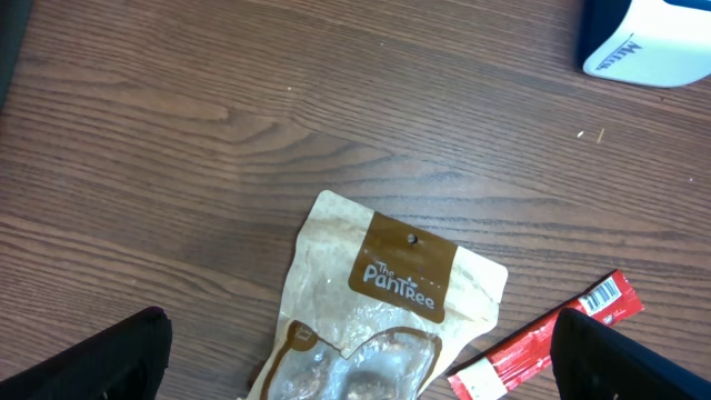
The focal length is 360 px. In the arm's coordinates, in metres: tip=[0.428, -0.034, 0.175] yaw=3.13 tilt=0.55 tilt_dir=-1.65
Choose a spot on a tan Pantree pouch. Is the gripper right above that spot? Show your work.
Tan Pantree pouch: at (391, 298)
Where the gripper would land: (345, 269)
Gap right in the image ≈ 0.031 m
Gap up in the image ≈ -0.019 m
Image right, in the arm's axes = (cos(yaw), sin(yaw)) = (cos(3.13), sin(3.13)) = (-1.000, 0.012)
Image up, in the arm's axes = (-sin(yaw), cos(yaw)) = (-0.012, -1.000)
Move = gap right × image right + gap up × image up = 0.031 × (-1.000, 0.012) + (-0.019) × (-0.012, -1.000) = (-0.031, 0.019) m
New position = tip + move = (0.428, -0.034) + (-0.031, 0.019) = (0.397, -0.015) m
Length of the move = √((-0.031)² + 0.019²) = 0.036 m
Lined up (within 0.02 m)? 0.036 ≥ 0.02, so no
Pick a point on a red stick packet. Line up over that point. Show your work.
Red stick packet: at (514, 360)
Where the gripper would land: (345, 269)
Gap right in the image ≈ 0.127 m
Gap up in the image ≈ -0.069 m
Image right, in the arm's axes = (cos(yaw), sin(yaw)) = (cos(3.13), sin(3.13)) = (-1.000, 0.012)
Image up, in the arm's axes = (-sin(yaw), cos(yaw)) = (-0.012, -1.000)
Move = gap right × image right + gap up × image up = 0.127 × (-1.000, 0.012) + (-0.069) × (-0.012, -1.000) = (-0.126, 0.071) m
New position = tip + move = (0.428, -0.034) + (-0.126, 0.071) = (0.302, 0.037) m
Length of the move = √((-0.126)² + 0.071²) = 0.145 m
Lined up to begin with (within 0.02 m)? 0.145 ≥ 0.02, so no
